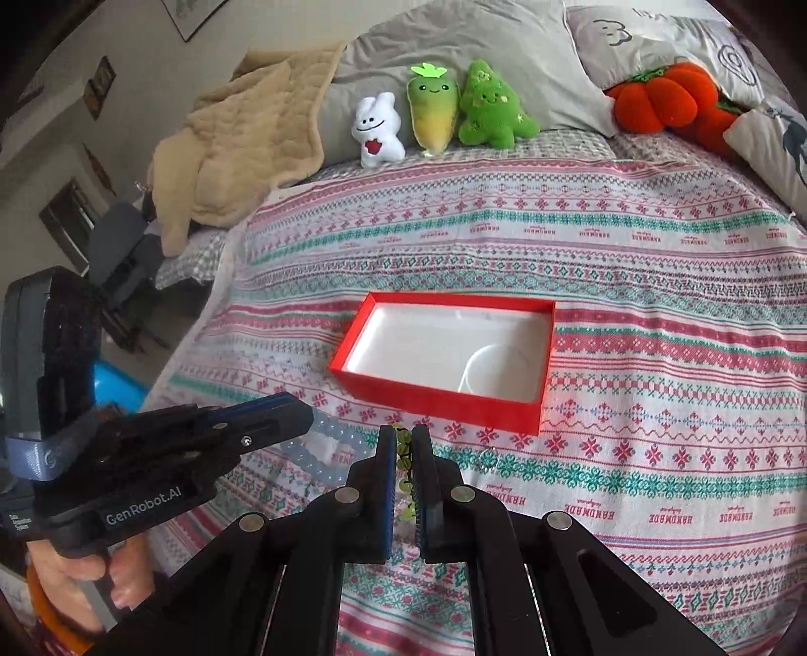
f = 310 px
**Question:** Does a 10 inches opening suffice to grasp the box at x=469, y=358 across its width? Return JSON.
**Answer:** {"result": true}

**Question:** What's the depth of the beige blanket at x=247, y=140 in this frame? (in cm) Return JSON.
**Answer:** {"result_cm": 70.0}

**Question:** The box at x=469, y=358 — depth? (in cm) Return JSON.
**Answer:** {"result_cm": 24.5}

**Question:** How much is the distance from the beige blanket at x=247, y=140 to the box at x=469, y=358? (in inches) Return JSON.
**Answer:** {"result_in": 38.1}

